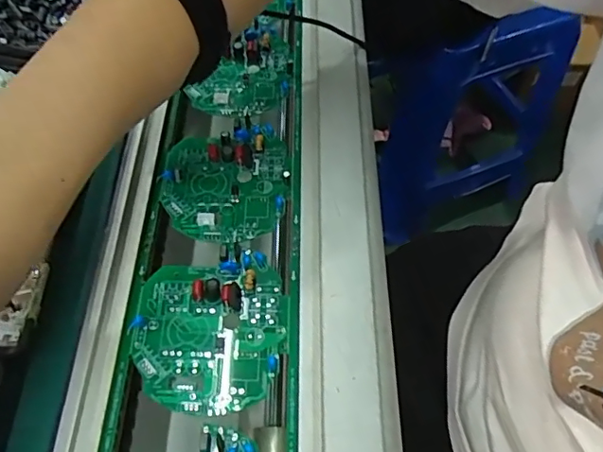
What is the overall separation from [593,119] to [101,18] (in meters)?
0.26

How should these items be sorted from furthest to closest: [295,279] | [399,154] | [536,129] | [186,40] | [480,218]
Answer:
[480,218] > [536,129] > [399,154] > [295,279] > [186,40]

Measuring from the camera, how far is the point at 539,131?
1098 millimetres

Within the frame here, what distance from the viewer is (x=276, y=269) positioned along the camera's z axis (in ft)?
1.03

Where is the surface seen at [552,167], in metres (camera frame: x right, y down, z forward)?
(0.562, -0.131, 1.232)

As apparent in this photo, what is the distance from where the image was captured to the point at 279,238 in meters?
0.33

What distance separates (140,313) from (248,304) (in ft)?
0.20

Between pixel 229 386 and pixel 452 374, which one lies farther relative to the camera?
pixel 452 374

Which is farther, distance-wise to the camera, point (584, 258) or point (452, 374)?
point (452, 374)

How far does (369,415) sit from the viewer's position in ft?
0.85

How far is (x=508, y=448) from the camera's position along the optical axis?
1.075ft

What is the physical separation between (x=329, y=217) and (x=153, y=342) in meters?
0.13

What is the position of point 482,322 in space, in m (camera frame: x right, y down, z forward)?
(0.127, 0.069, 0.384)

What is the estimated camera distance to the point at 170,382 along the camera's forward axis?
27.3 centimetres

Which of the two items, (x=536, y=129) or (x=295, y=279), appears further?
(x=536, y=129)

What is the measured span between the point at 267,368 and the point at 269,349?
0.01m

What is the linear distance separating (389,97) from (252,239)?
571 millimetres

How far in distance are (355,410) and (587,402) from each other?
0.10m

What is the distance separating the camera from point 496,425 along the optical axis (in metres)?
0.34

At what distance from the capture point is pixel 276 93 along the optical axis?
392 mm

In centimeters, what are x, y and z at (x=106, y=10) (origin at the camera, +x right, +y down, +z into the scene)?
(-8.8, -9.8, 23.4)

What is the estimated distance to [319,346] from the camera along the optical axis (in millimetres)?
280

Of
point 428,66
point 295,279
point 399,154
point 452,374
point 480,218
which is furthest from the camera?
point 480,218
